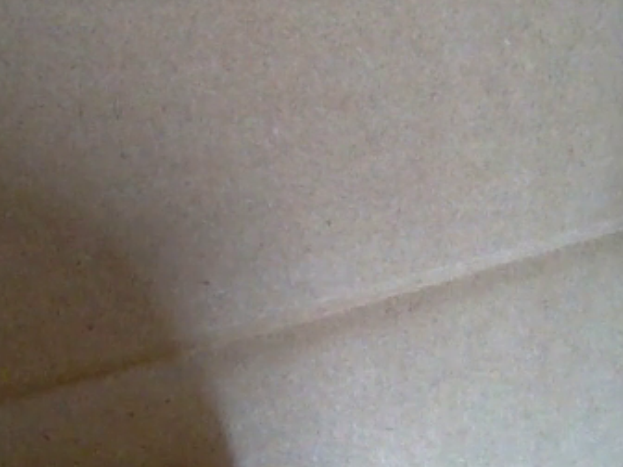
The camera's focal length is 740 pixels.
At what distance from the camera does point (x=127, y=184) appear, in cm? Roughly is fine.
8 centimeters
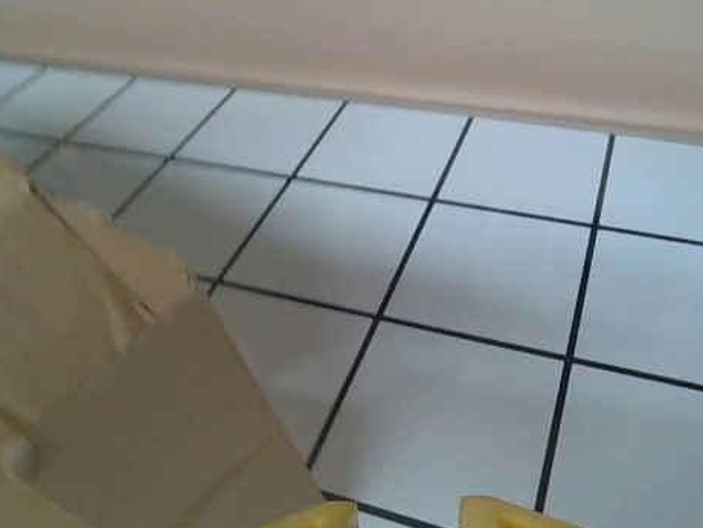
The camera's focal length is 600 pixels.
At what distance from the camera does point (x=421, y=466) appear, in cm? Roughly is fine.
26 centimeters
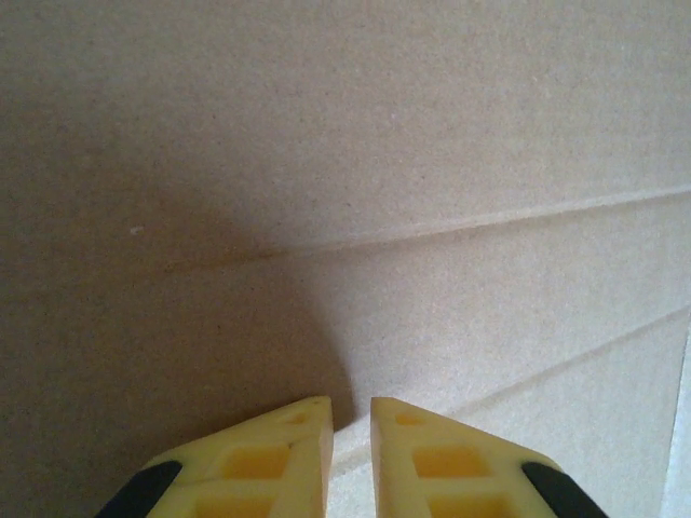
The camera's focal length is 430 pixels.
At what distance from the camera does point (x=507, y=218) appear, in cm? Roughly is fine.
12 centimeters
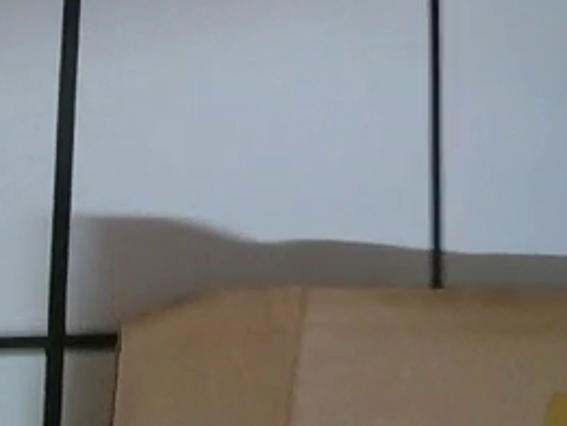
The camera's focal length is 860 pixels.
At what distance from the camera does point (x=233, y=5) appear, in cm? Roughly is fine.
20 centimeters
